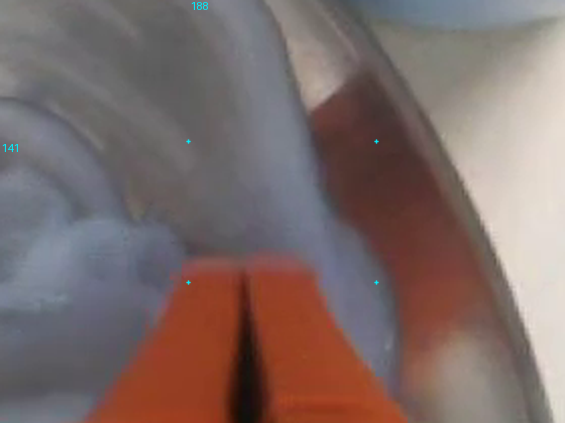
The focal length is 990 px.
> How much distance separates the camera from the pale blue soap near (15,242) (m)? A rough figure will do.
0.12
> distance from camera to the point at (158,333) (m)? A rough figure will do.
0.10
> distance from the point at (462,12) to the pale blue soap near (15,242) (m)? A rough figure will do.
0.06
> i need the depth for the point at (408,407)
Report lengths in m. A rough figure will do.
0.14
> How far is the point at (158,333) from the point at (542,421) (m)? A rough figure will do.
0.07
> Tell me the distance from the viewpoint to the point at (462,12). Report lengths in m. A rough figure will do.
0.12
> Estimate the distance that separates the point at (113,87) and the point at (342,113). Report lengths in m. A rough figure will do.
0.03
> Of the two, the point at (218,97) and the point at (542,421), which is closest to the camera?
point at (218,97)
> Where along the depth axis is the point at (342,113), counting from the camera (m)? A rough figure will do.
0.13
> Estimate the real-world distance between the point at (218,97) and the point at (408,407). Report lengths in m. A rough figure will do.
0.05
